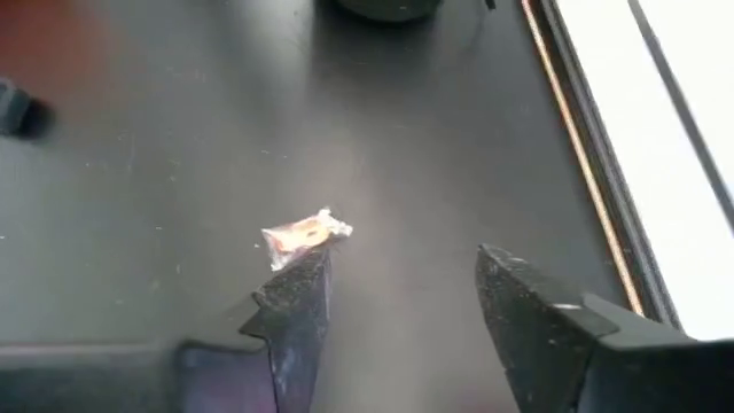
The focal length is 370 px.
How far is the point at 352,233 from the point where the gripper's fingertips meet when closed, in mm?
221

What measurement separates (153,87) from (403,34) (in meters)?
0.245

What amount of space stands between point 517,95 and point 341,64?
7.31 inches

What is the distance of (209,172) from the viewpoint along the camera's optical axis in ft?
1.058

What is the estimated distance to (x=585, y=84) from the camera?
38.3 cm

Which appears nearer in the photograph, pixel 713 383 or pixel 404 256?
pixel 713 383

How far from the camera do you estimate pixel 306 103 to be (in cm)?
35.0

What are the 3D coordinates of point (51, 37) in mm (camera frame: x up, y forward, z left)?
(148, 328, 278)

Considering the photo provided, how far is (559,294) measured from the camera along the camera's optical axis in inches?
2.91

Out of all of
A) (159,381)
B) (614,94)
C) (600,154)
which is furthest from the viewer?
(614,94)

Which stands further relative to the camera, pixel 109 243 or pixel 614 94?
pixel 614 94

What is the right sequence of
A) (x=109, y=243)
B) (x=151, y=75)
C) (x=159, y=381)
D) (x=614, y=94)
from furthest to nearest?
(x=614, y=94) > (x=151, y=75) > (x=109, y=243) > (x=159, y=381)

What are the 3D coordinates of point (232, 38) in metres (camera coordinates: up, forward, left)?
(0.158, 0.354, 0.126)

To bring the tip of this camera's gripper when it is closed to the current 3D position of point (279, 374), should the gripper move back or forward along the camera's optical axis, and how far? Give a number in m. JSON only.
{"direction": "back", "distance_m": 0.045}

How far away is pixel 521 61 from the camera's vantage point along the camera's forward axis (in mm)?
400

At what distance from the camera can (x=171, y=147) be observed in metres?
0.322

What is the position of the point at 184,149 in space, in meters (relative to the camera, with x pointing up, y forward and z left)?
(0.048, 0.324, 0.157)

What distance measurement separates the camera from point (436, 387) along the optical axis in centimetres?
31.1

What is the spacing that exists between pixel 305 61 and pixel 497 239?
0.815 ft

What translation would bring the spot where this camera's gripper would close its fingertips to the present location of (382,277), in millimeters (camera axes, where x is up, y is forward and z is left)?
(-44, 216, -5)

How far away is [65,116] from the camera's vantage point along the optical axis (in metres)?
0.315

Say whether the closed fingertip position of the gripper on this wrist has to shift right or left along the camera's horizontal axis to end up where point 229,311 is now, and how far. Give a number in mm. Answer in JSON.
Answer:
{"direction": "left", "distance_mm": 35}

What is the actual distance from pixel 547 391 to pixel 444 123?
321 millimetres

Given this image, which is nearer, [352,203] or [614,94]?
[352,203]

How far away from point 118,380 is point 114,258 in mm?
317

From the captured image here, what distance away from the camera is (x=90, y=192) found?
305mm

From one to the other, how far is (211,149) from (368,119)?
0.475 feet
